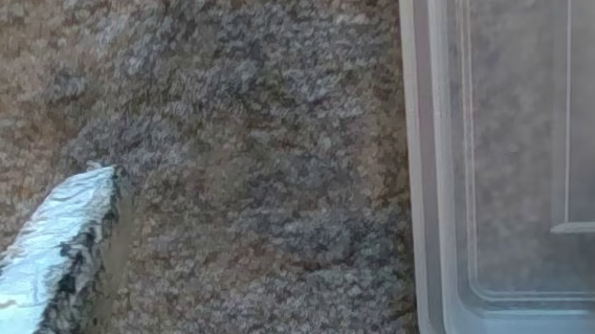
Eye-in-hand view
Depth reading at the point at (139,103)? 15.5 centimeters
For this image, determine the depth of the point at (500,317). 14.3 centimeters
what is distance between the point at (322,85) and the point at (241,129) 2.1 centimeters
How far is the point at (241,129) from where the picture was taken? 15.1 centimeters
